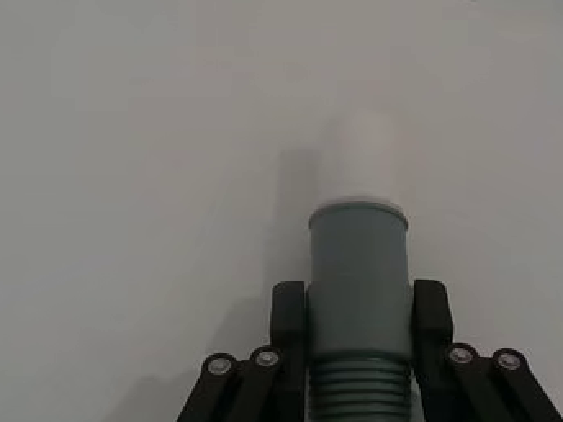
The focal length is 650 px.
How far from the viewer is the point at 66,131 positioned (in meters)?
0.184

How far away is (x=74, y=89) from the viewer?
190 mm

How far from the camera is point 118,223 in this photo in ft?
0.569

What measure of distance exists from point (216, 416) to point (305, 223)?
0.063 metres

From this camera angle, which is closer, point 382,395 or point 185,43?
point 382,395

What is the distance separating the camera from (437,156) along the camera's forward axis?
0.582ft

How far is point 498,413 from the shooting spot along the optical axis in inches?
4.78

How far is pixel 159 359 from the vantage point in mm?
159

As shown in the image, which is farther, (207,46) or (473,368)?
(207,46)

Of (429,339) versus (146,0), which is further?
(146,0)

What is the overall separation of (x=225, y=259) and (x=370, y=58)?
75 millimetres

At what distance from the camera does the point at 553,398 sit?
14.7cm

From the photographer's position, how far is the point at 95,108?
187 mm

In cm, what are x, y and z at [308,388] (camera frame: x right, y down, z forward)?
(0.6, 4.1, 14.8)

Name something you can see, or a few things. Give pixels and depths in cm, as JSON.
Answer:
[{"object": "white inner sleeve", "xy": [362, 156], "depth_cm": 16.7}, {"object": "grey cuff", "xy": [355, 269], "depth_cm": 15.2}]

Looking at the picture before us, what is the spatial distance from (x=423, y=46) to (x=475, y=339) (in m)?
0.091

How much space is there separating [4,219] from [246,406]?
0.086m

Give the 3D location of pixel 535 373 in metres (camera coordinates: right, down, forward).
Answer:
(0.062, 0.039, 0.150)
